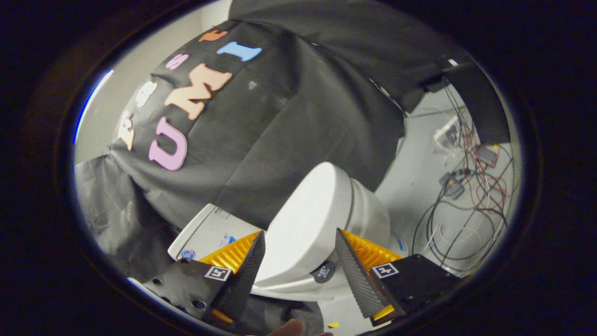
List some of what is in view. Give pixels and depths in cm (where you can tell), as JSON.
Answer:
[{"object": "white toilet", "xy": [368, 219]}, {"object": "floor", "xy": [415, 182], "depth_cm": 56.4}]

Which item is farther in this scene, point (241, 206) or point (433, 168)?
point (241, 206)

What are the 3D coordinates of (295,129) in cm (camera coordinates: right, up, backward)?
(-3.1, 26.1, -75.9)

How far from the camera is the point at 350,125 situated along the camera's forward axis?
78.0cm

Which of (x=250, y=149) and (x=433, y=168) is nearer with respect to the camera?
(x=433, y=168)

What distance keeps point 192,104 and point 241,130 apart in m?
0.368

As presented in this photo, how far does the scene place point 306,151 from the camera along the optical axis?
0.776m

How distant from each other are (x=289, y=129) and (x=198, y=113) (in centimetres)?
52.5

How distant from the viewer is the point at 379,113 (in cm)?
78.4

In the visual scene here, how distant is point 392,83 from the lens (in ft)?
2.386

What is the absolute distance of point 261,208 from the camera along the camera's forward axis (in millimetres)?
773

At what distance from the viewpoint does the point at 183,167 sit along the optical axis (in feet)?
2.252

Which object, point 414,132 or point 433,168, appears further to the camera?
point 414,132

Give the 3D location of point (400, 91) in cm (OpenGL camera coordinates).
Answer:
(69.5, 67.1, -75.2)

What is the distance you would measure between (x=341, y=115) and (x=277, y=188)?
1.877ft

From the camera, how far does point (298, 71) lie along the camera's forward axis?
2.350ft

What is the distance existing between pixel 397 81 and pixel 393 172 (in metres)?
0.725

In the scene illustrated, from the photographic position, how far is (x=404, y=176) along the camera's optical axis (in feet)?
2.150
